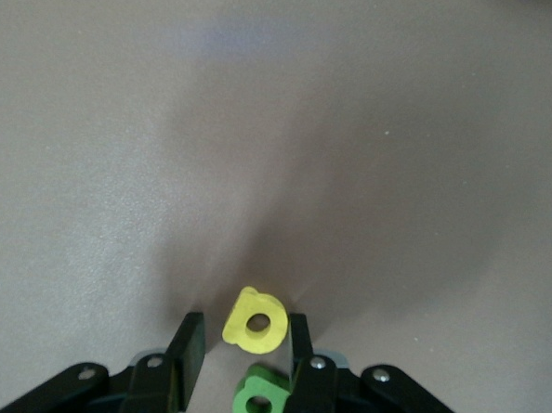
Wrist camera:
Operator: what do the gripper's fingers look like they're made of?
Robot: they look like black plastic, though it could be painted metal.
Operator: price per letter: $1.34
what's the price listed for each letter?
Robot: it's listed at $1.34 per letter.
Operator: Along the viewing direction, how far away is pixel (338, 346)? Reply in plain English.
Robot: Roughly 16.3 cm.
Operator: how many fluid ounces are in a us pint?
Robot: 16 fluid ounces
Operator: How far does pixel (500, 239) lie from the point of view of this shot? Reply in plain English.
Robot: Roughly 16.1 cm from the viewpoint.
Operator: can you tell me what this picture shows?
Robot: a black two-fingered gripper is reaching over a plain greyish surface, with a yellow letter-like piece and a green one near its fingertips.
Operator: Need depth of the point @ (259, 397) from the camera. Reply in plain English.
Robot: The camera is 16.3 cm from the point @ (259, 397).
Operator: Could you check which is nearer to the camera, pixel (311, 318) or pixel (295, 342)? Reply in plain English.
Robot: Going with pixel (295, 342).
